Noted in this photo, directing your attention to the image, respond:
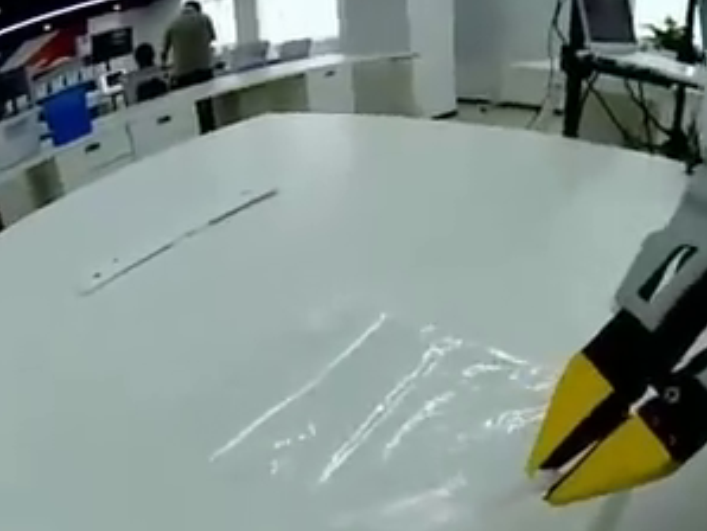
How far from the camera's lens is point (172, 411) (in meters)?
0.315

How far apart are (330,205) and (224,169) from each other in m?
0.328

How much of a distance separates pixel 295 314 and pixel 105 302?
0.762 feet

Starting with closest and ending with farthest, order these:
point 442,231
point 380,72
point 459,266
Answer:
1. point 459,266
2. point 442,231
3. point 380,72

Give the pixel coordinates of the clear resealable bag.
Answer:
(392, 413)

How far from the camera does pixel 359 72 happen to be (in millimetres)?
3626

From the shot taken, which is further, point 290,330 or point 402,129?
point 402,129

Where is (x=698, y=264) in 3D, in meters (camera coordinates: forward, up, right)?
(0.143, 0.005, 0.116)

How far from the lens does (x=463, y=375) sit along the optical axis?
0.305m

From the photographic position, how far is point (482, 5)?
13.776 feet

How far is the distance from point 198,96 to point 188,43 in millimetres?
1614

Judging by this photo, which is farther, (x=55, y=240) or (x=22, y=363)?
(x=55, y=240)

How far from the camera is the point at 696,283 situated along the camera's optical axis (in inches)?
5.59

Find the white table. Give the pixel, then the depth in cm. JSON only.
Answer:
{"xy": [36, 432], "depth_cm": 31.6}

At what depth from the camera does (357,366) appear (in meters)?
0.329

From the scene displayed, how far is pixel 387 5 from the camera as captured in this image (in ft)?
12.391

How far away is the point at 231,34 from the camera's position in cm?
596.0

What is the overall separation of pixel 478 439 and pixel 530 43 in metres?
4.596

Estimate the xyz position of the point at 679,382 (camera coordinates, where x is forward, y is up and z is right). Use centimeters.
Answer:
(13.6, -3.5, 10.6)
